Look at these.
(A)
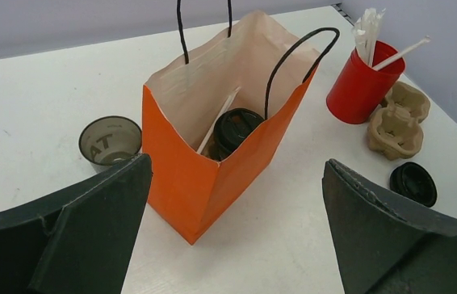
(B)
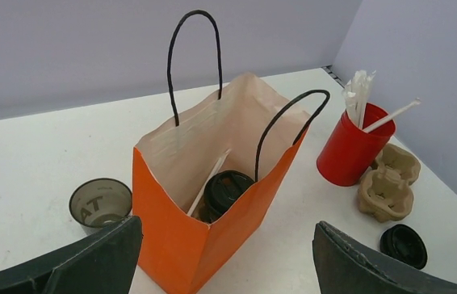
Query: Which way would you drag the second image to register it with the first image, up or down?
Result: up
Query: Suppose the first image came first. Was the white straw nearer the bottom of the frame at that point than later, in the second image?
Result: no
